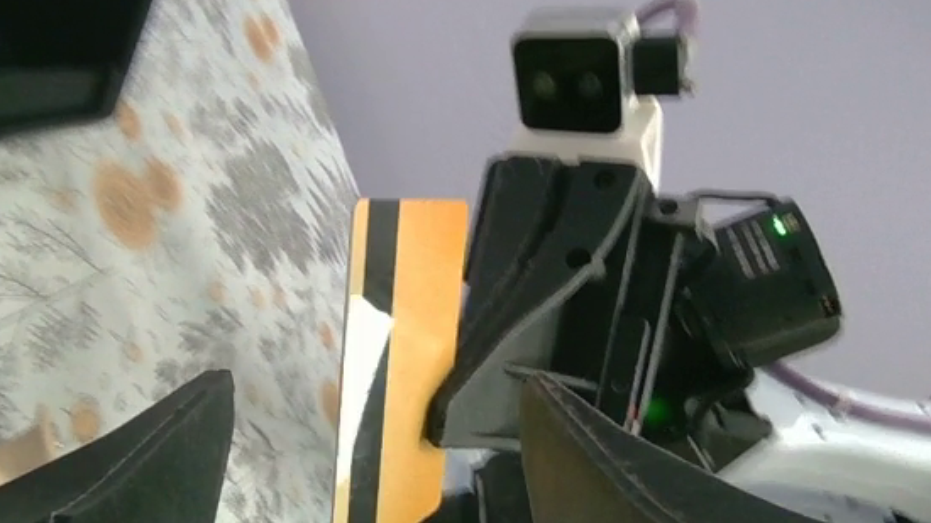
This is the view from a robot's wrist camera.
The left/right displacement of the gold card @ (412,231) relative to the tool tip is 7 millimetres right.
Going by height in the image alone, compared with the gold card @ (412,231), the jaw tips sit lower.
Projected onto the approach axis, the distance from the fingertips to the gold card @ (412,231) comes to 35 millimetres.
